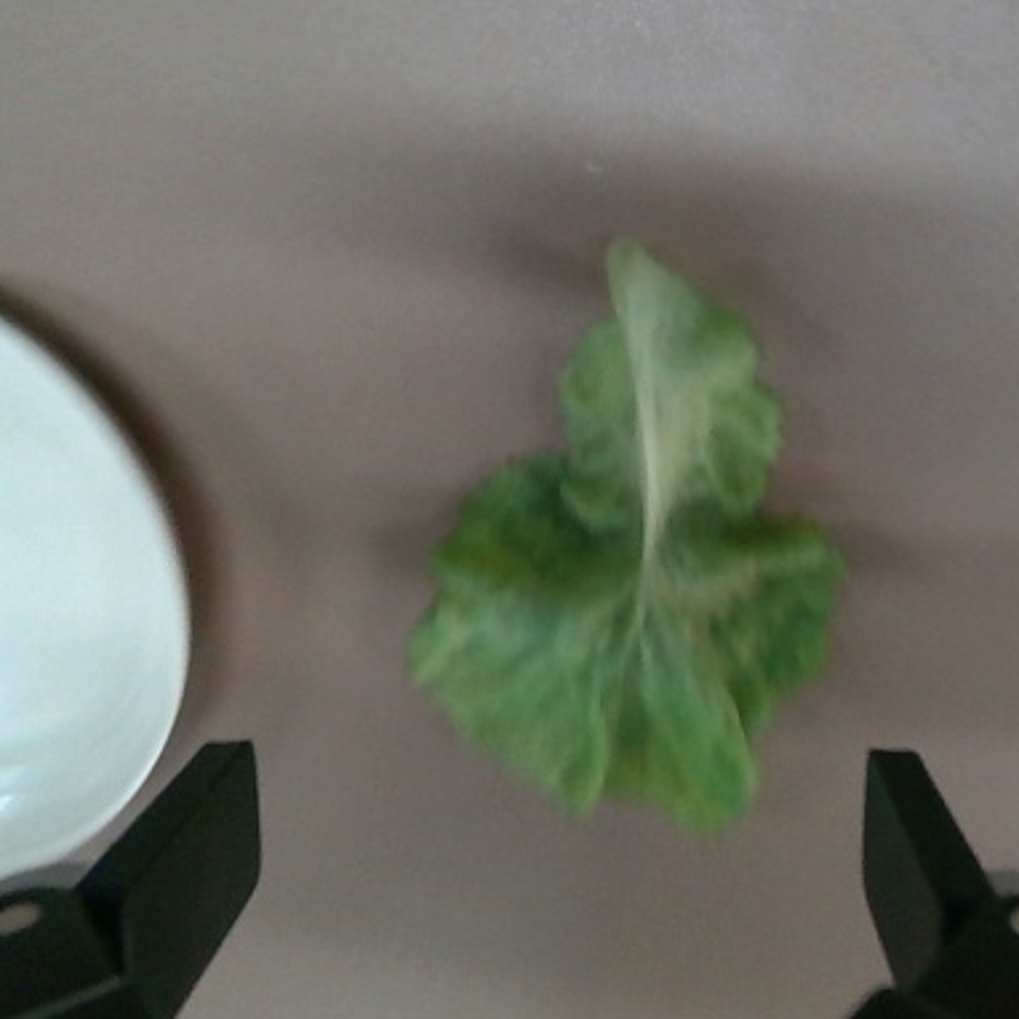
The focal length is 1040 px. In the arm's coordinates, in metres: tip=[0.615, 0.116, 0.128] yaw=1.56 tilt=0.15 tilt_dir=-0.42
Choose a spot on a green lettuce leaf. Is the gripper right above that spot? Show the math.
Green lettuce leaf: at (622, 622)
Where the gripper would land: (621, 504)
Error right in the image ≈ 0.000 m
Error up in the image ≈ -0.033 m
Image right, in the arm's axes = (cos(yaw), sin(yaw)) = (cos(1.56), sin(1.56)) = (0.011, 1.000)
Image up, in the arm's axes = (-sin(yaw), cos(yaw)) = (-1.000, 0.011)
Move = error right · image right + error up · image up = 0.000 · (0.011, 1.000) + (-0.033) · (-1.000, 0.011) = (0.033, 0.000) m
Target = tip + move = (0.615, 0.116) + (0.033, 0.000) = (0.648, 0.116) m
Distance to move = √(0.033² + 0.000²) = 0.033 m
Lined up (within 0.02 m)? 0.033 ≥ 0.02, so no
